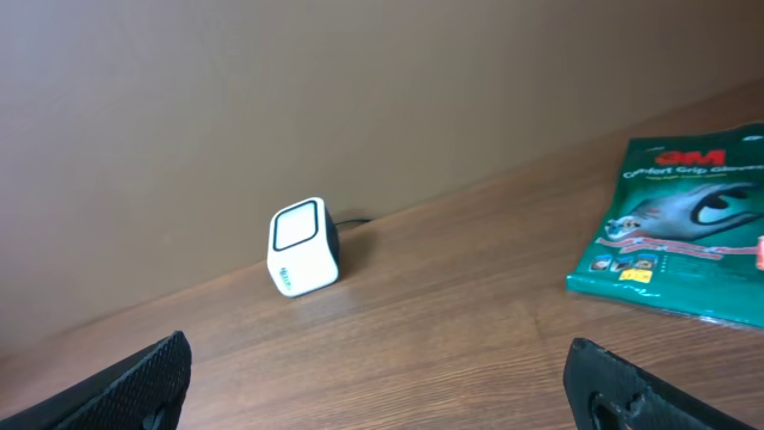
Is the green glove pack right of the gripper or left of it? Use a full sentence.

To reach the green glove pack, the hand has to go right.

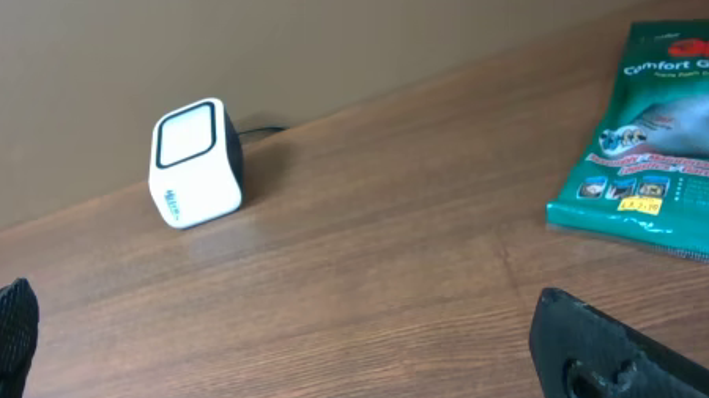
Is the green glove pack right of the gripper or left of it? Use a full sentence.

To reach the green glove pack, the hand has to go right.

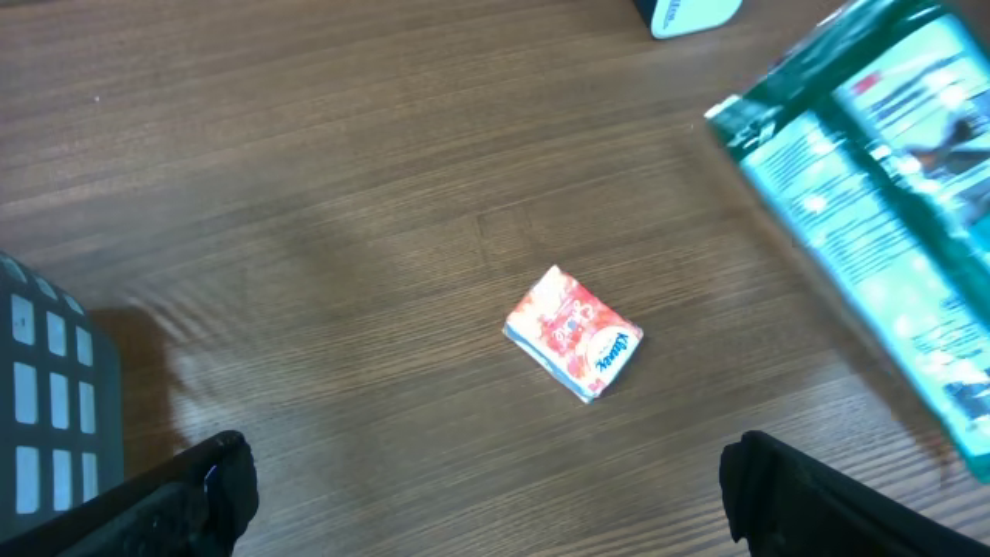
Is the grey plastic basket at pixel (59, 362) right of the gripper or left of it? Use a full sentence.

To reach the grey plastic basket, the hand has to go left.

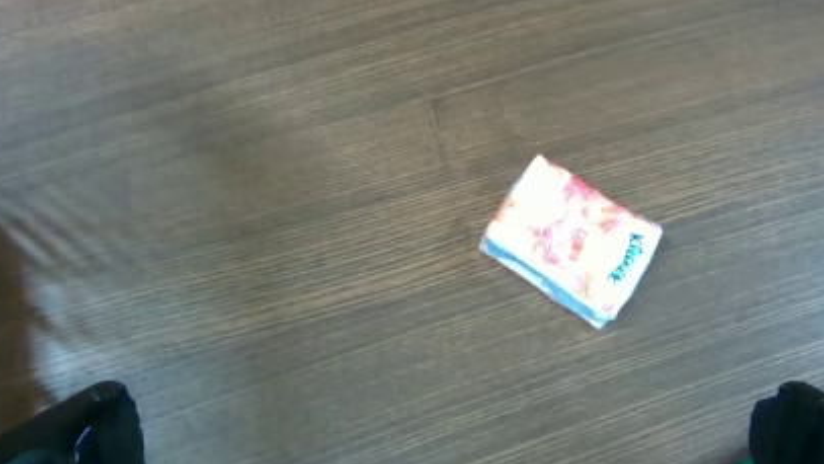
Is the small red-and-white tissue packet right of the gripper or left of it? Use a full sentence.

To reach the small red-and-white tissue packet, the hand has to go right.

